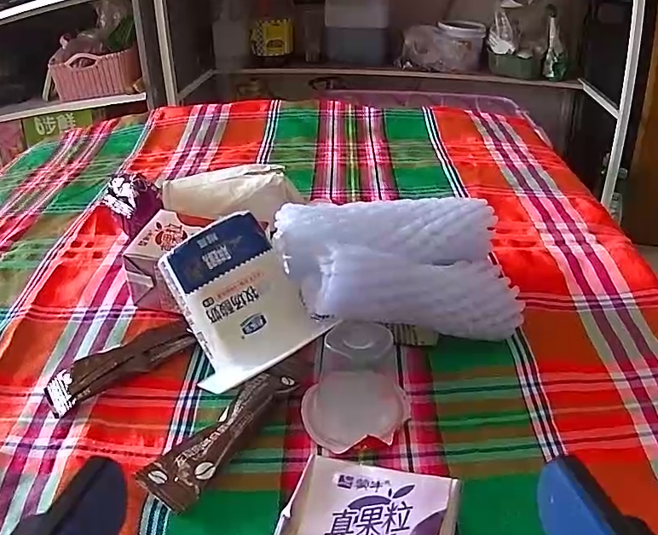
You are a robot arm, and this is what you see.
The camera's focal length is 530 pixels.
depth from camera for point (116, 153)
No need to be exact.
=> approximately 50 cm
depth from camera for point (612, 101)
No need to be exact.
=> approximately 105 cm
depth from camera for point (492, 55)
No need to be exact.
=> approximately 122 cm
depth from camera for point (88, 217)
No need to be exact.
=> approximately 38 cm
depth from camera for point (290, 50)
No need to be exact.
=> approximately 128 cm
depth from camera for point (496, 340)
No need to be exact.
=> approximately 25 cm
